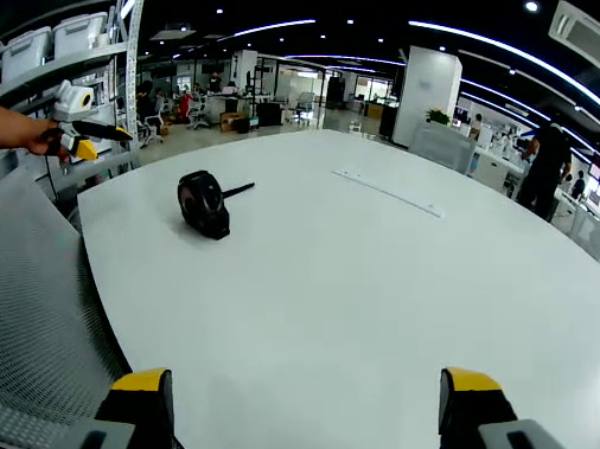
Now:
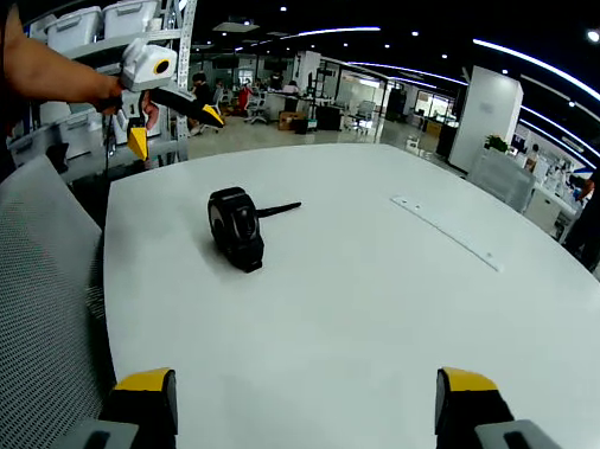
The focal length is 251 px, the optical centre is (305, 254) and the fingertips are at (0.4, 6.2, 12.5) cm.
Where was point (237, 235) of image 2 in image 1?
[207, 207]
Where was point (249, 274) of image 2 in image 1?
[220, 240]
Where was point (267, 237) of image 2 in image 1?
[231, 209]
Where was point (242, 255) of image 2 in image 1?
[212, 224]
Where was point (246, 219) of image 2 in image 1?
[213, 193]
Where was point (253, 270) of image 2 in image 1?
[223, 237]
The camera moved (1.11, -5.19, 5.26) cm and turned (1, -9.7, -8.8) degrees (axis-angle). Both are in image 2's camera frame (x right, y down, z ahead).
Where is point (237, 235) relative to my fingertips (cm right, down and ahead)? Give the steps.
Same point in image 1: (207, 207)
Lens distortion: too large to triangulate
Depth by eye ~ 28.3 cm
Right of the camera ~ -7.9 cm
Down from the camera ~ -2.3 cm
Offset = (right, down, depth) - fingertips = (-7.9, -2.3, 28.3) - (0.4, 6.2, 12.5) = (-8.3, -8.5, 15.8) cm
Would the fingertips close on that exact spot? no
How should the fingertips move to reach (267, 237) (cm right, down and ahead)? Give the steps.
Same point in image 1: (231, 209)
Lens distortion: small
With the camera's turn undone = (231, 209) rotated by (-1, 9.7, 8.8) degrees = (282, 208)
Disparity in y = 208 - 237 = -29 px
Pixels from centre = 208 - 254 = -46 px
Depth = (focal length * move down - pixels from centre * move ahead) / disparity = (251 * (-5.19) - (-46) * 5.26) / (-29) = (-1302.69 - (-241.96)) / (-29) = -1060.73 / (-29) = 36.6 cm
Right of the camera ~ -5.7 cm
Down from the camera ~ -2.6 cm
Offset = (right, down, depth) - fingertips = (-5.7, -2.6, 36.6) - (0.4, 6.2, 12.5) = (-6.1, -8.8, 24.1) cm
Would the fingertips close on that exact spot? no
